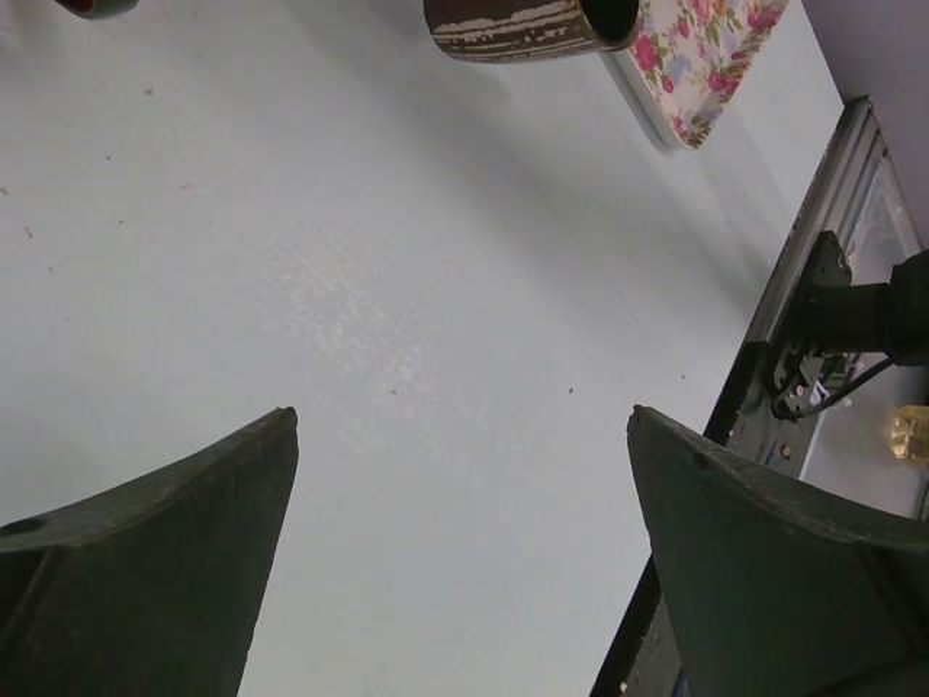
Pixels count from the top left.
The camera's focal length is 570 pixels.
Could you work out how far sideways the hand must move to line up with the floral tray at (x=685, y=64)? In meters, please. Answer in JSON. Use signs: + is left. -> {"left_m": -0.172}
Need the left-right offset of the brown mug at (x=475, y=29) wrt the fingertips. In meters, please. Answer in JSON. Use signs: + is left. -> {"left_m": -0.005}
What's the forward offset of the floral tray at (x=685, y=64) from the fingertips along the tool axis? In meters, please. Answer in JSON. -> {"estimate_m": 0.370}
